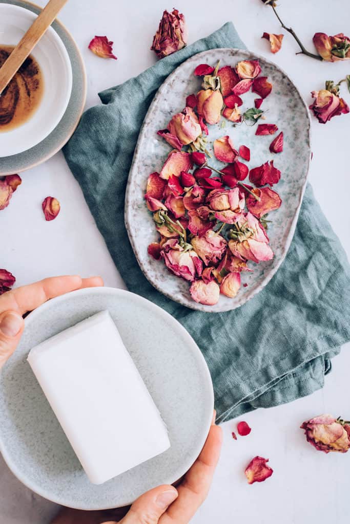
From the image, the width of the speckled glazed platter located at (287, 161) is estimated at one hundred fifty-three millimetres.
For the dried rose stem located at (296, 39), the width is three millimetres.
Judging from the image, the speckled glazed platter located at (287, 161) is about two hundred twenty-nine millimetres long.
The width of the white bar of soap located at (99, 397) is seventy-three millimetres.
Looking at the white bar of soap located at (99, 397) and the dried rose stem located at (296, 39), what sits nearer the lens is the white bar of soap.
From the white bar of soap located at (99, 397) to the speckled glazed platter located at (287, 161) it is two hundred sixty-six millimetres.
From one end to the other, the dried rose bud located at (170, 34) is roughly forty-four millimetres.
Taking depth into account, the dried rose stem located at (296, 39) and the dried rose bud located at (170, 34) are one hundred twenty-three millimetres apart.
